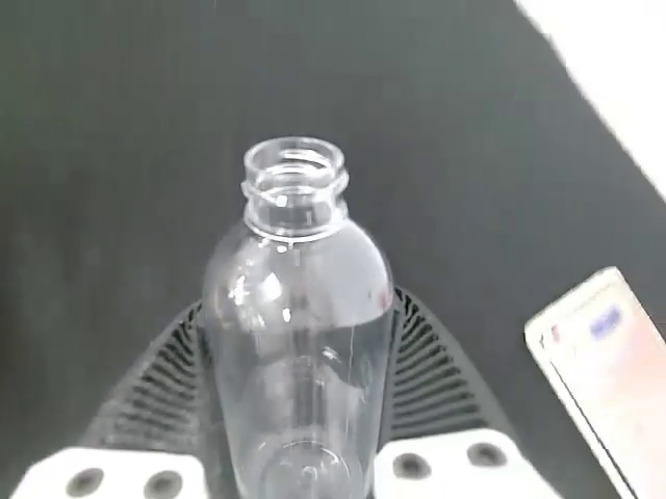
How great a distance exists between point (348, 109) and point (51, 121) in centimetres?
13.7

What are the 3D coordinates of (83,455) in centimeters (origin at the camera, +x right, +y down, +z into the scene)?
(-4.0, 3.5, 7.8)

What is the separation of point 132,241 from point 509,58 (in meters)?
0.240

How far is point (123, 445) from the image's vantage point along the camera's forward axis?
0.271 ft

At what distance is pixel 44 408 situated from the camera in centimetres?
17.0

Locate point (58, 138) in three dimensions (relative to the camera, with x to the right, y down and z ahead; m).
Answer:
(-0.114, -0.044, 0.202)

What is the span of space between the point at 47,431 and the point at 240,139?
0.464ft

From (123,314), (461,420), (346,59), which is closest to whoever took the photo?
(461,420)

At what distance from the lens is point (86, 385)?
0.576 ft

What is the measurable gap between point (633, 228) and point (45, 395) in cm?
30.3

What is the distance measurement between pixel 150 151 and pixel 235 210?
46 mm

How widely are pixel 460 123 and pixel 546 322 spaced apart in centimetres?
11.5

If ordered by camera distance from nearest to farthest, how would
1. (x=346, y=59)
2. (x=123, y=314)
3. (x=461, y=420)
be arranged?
(x=461, y=420)
(x=123, y=314)
(x=346, y=59)

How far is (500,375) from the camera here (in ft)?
0.725

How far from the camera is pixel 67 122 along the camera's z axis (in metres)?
0.205

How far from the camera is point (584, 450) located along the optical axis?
0.220m

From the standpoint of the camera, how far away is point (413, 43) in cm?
27.2

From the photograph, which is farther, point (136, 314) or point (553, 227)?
point (553, 227)

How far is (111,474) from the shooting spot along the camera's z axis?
0.245 feet

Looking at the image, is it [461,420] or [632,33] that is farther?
[632,33]

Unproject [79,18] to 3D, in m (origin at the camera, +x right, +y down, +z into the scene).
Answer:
(-0.116, -0.105, 0.222)

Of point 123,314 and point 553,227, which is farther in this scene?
point 553,227

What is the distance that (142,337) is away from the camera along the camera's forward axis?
186 mm
